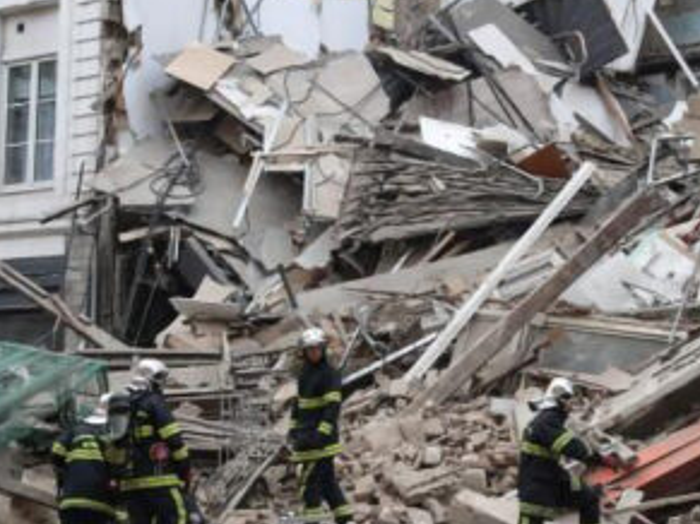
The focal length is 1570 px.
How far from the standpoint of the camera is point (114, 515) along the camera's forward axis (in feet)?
37.9

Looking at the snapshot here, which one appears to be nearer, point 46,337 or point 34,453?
point 34,453

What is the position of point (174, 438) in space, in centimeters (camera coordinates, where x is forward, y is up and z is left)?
(1136, -126, 124)

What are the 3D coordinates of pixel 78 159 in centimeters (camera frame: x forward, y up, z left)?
(2210, 141, 372)

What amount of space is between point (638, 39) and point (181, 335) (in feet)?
33.4

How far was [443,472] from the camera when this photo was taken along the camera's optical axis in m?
13.2

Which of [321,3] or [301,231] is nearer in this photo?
[301,231]

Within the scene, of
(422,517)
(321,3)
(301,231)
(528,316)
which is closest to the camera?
(422,517)

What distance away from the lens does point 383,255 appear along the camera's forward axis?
1898cm

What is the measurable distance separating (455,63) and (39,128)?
6078 millimetres

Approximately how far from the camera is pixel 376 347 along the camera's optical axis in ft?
55.1

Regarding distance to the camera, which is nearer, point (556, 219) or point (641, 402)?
point (641, 402)

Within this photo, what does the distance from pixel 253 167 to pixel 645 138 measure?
6.18 metres

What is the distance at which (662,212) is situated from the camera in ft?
56.4

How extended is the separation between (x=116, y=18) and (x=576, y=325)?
31.0ft

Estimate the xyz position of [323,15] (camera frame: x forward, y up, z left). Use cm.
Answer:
(2439, 381, 40)

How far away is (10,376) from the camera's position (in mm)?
13227

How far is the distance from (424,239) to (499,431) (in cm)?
518

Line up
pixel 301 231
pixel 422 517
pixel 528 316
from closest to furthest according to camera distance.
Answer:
pixel 422 517 → pixel 528 316 → pixel 301 231

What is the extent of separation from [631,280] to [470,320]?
1.77m

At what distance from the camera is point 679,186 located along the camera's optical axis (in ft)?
61.3

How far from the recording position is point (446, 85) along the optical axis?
22063 millimetres

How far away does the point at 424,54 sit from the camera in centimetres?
2310
